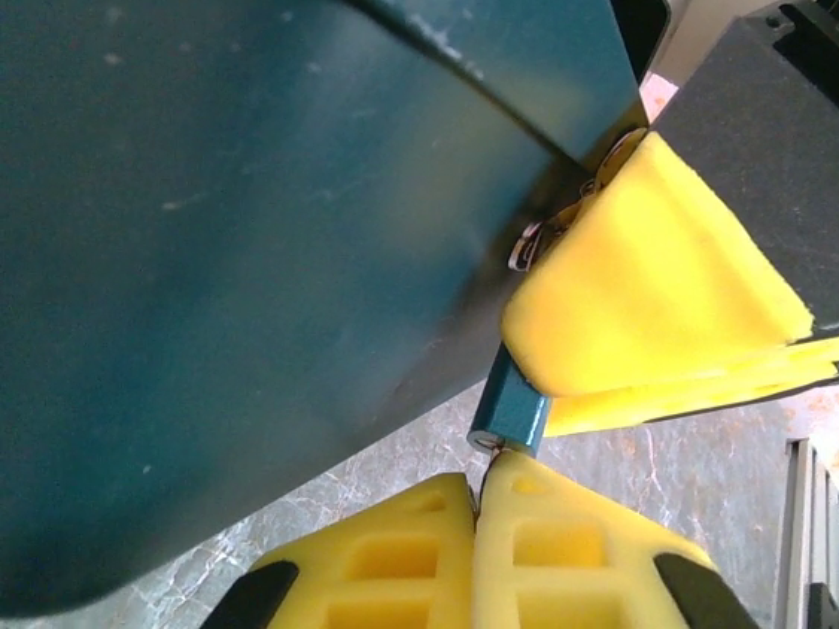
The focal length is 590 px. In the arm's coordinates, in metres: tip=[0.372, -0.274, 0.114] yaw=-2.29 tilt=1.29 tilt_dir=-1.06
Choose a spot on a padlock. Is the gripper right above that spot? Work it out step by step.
Padlock: pixel (502, 416)
Where the gripper would land: (185, 579)
Error right in the picture ≈ -0.002 m
Error up in the picture ≈ 0.009 m
Picture right, in the arm's axes = (cos(yaw), sin(yaw)) = (cos(-2.29), sin(-2.29)) = (-0.659, -0.752)
Picture up, in the arm's axes = (-sin(yaw), cos(yaw)) = (0.752, -0.659)
Move = error right * picture right + error up * picture up = -0.002 * (-0.659, -0.752) + 0.009 * (0.752, -0.659) = (0.008, -0.004) m
Target = tip + move = (0.372, -0.274) + (0.008, -0.004) = (0.380, -0.278) m
Length of the move = sqrt(0.008^2 + (-0.004)^2) = 0.009 m
Lined up (within 0.02 m)? 0.009 < 0.02, so yes
